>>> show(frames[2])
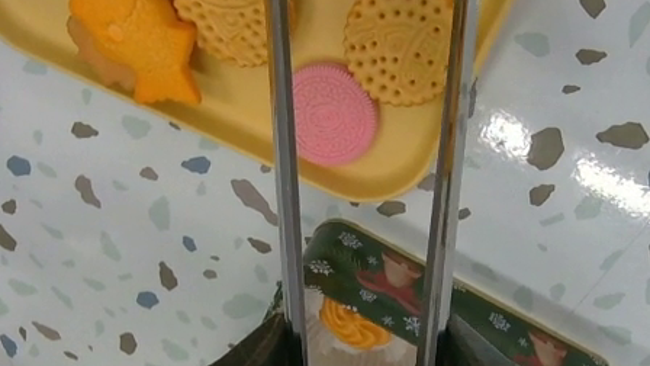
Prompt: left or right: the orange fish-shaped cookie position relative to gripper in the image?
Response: left

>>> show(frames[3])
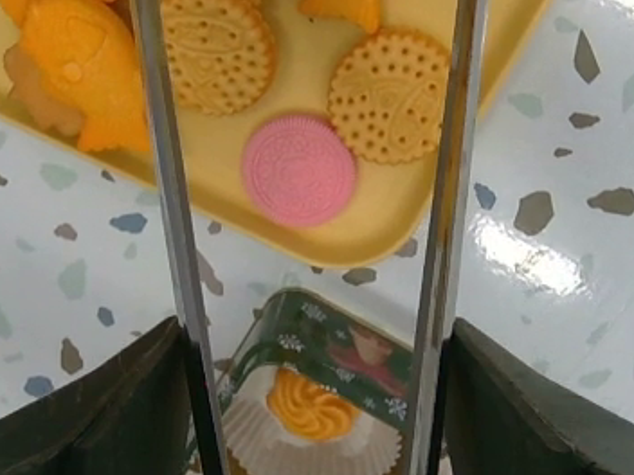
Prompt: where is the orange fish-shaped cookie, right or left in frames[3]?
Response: left

